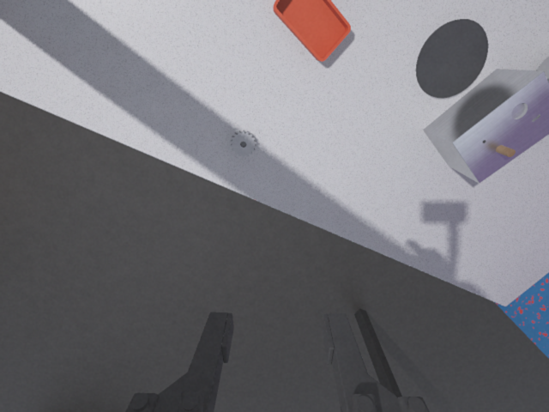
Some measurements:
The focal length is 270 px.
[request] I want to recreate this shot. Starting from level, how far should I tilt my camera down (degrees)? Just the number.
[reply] 61
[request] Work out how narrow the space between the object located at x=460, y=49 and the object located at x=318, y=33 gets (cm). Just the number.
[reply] 10.5
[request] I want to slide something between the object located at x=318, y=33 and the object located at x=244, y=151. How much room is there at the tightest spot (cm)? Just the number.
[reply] 13.1
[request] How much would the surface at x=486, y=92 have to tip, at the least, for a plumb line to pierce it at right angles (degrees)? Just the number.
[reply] 90
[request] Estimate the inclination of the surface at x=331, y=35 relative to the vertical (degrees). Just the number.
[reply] 90
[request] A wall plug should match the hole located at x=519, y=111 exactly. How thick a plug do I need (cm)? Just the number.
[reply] 1.9
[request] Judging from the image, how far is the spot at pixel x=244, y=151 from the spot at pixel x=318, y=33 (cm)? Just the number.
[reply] 18.2
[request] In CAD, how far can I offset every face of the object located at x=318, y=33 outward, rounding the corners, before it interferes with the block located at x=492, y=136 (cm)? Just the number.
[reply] 18.4
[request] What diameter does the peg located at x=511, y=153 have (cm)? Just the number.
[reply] 1.0
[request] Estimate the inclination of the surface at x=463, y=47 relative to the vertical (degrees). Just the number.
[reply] 90
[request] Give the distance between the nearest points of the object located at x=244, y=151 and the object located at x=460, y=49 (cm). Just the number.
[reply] 24.1
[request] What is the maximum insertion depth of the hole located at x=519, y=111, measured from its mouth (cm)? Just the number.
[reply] 0.4
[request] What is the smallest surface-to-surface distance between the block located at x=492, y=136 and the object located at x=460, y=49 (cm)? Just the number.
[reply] 0.9
